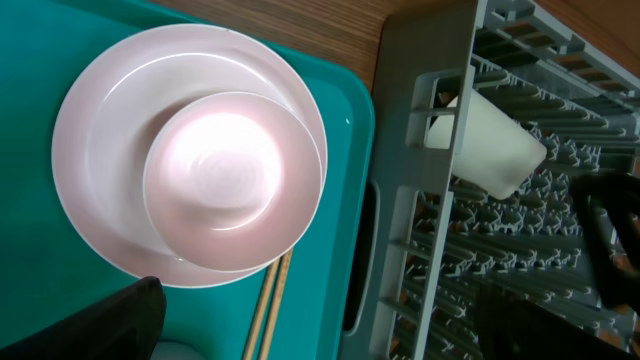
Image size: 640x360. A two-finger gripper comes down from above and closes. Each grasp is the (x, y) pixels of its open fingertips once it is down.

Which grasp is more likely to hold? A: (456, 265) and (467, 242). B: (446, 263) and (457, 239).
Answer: A

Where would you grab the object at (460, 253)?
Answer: [[455, 267], [467, 240]]

